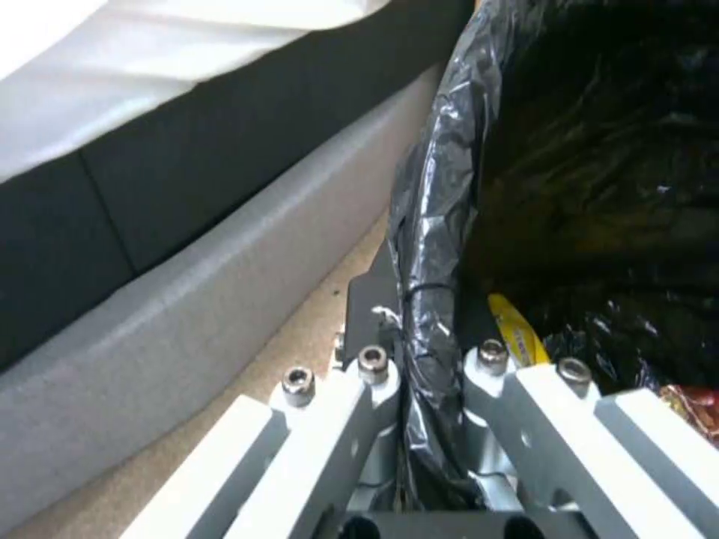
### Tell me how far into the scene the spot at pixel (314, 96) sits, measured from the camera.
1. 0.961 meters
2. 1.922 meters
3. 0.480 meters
3.

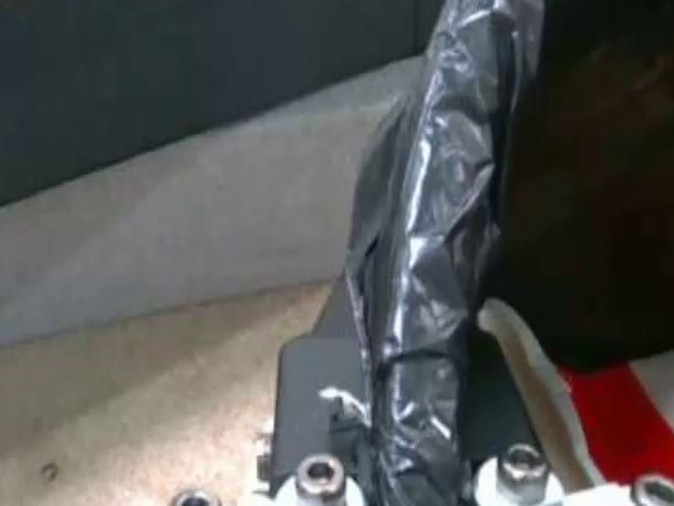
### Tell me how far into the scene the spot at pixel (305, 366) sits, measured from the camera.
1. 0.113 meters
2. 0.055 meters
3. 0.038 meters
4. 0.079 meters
1.

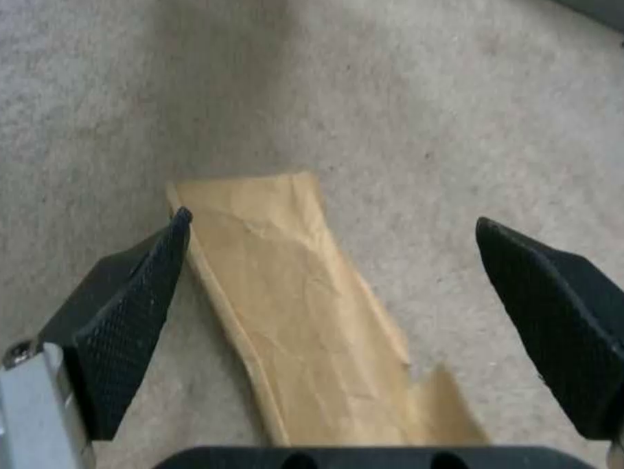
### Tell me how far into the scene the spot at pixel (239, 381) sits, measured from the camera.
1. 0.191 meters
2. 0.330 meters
1.

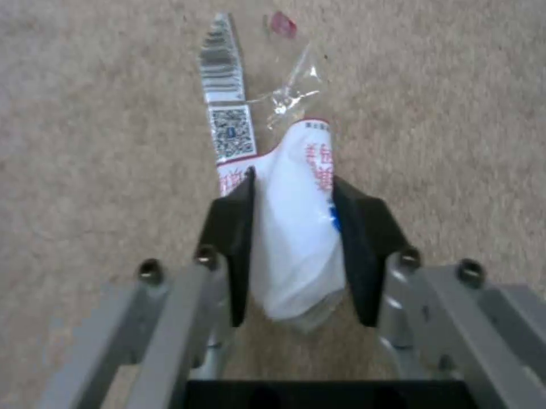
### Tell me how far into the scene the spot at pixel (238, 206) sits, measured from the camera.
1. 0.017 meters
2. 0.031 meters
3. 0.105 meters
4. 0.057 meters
3.

